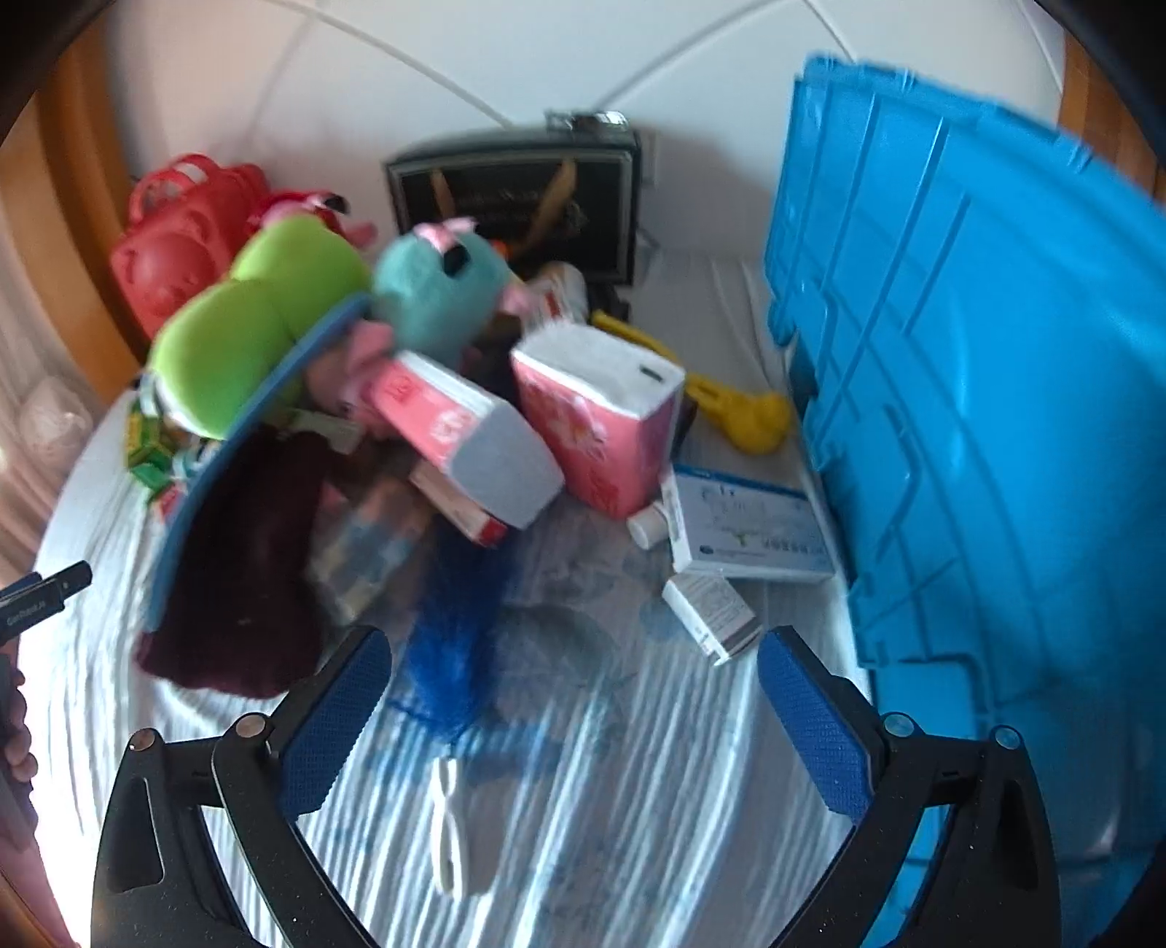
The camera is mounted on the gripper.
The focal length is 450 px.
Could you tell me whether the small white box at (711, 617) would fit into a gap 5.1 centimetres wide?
yes

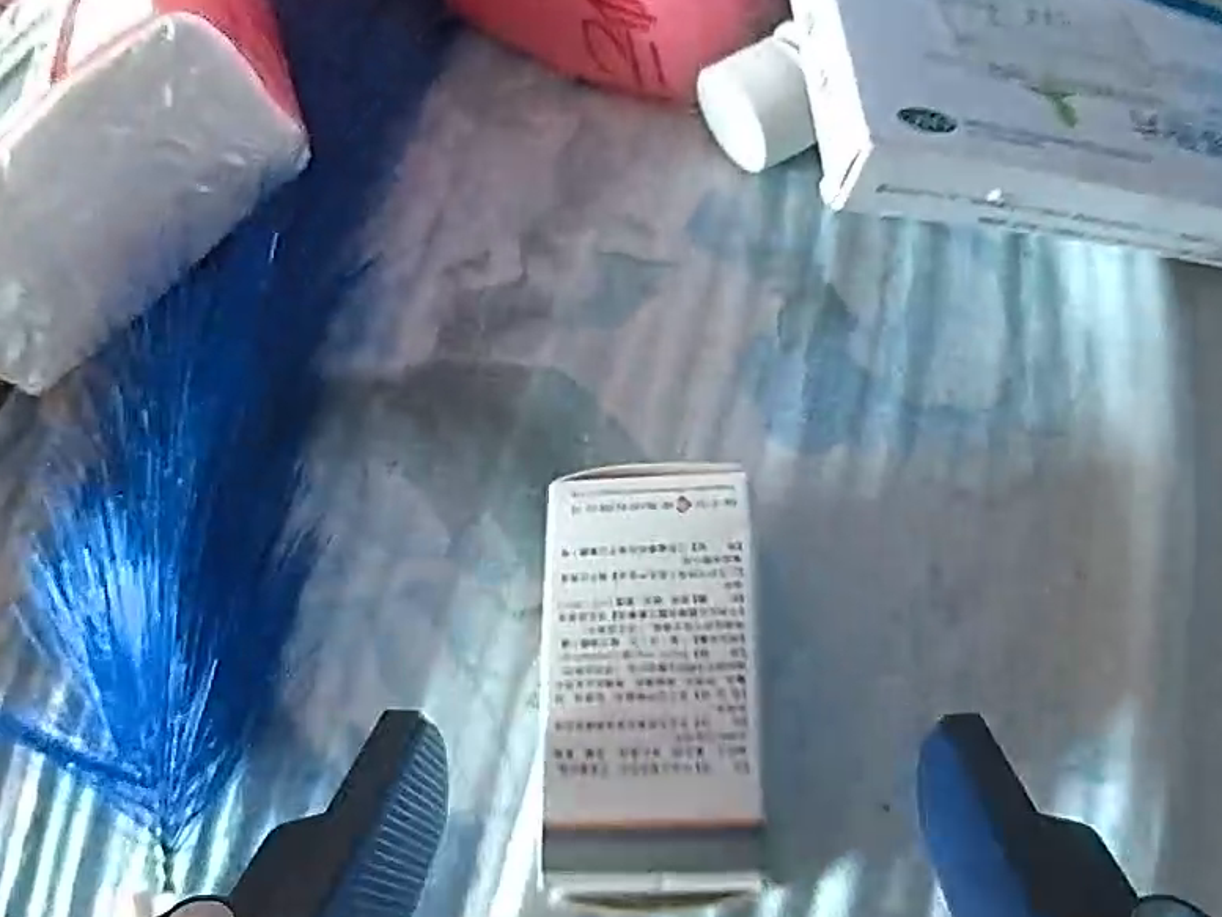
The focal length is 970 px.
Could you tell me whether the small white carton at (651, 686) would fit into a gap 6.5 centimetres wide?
yes

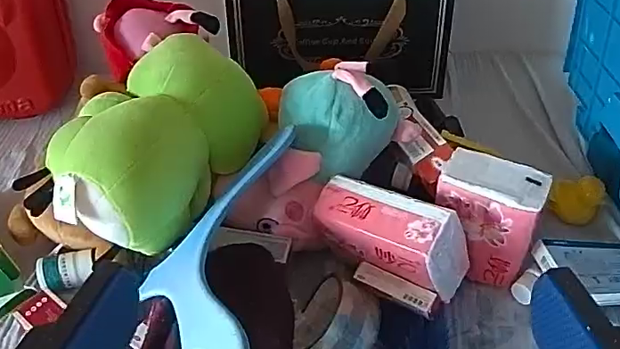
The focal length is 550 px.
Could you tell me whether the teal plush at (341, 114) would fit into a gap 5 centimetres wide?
no

